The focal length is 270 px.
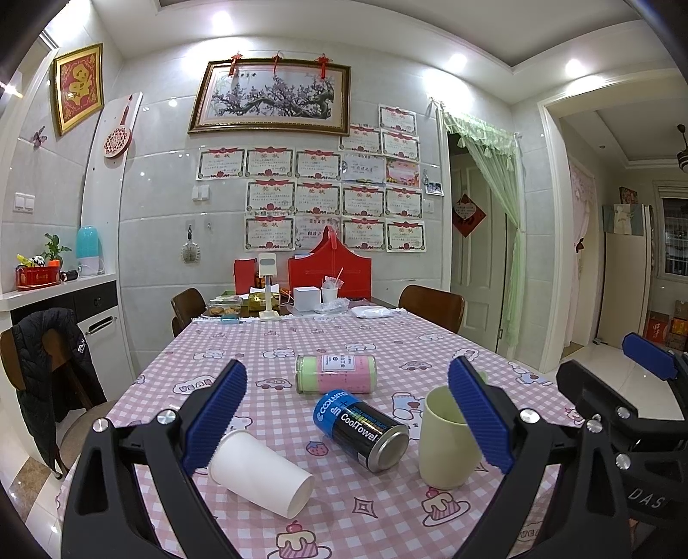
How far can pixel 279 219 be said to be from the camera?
1.41m

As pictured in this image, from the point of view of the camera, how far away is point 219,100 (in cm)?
118.2

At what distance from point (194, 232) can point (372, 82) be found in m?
1.53

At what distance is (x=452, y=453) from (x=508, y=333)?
241.6 centimetres

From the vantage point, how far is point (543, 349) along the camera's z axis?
1.83 m

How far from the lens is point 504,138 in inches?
69.86

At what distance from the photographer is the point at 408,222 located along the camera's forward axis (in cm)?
163.0

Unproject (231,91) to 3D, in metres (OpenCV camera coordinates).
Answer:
(-0.704, -1.214, 1.192)

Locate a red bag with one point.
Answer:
[329,270]

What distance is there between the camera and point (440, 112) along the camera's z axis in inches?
62.16

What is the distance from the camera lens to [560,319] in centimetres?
174.1

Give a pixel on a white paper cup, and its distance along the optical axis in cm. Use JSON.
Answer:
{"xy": [262, 473], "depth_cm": 18.6}

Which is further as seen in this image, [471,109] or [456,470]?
[471,109]

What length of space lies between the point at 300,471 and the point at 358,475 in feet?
0.28

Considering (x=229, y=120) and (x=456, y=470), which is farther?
(x=229, y=120)

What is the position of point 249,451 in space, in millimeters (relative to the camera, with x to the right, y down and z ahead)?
(-91, 154, 204)

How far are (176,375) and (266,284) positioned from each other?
53.6 centimetres

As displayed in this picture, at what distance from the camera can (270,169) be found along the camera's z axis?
53.38 inches
